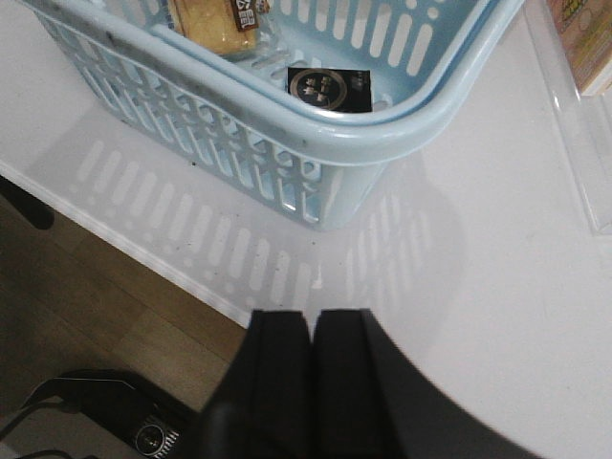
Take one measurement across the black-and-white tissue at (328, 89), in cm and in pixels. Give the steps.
Actual span ≈ 7.2 cm
Opposite edges: (287, 88), (370, 92)
Apparent span = √((370 − 287)² + (92 − 88)²) = 83 px
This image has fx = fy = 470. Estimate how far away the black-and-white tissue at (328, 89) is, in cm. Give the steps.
Depth = focal length × actual span / apparent span = 470 × 7.2 / 83 = 40.8 cm
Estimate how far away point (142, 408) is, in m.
1.03
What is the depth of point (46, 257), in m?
1.18
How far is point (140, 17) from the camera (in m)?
0.43
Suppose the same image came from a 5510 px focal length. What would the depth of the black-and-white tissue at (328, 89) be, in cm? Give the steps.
Depth = focal length × actual span / apparent span = 5510 × 7.2 / 83 = 478.0 cm
